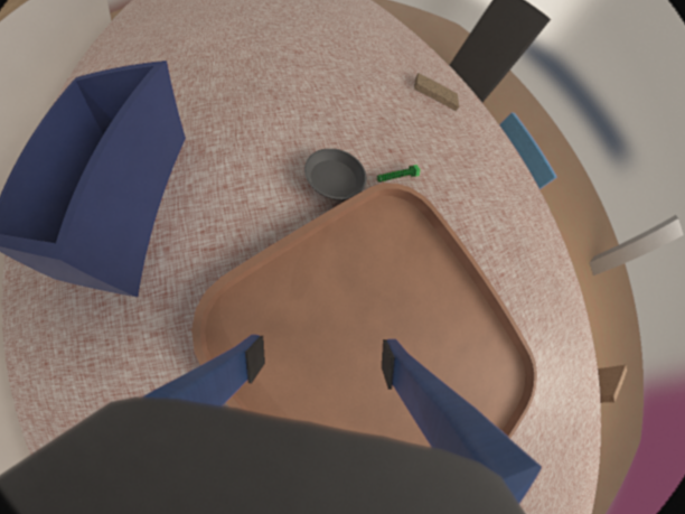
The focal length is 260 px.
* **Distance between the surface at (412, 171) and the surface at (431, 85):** 209 millimeters
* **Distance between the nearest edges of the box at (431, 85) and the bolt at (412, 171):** 177 millimeters
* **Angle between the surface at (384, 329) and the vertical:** 90°
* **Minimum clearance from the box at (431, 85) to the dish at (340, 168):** 212 millimeters
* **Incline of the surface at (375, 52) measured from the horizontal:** 0°
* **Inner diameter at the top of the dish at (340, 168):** 53 millimeters
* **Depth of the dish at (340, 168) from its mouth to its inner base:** 10 millimeters
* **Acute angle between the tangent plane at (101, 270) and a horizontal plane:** 90°
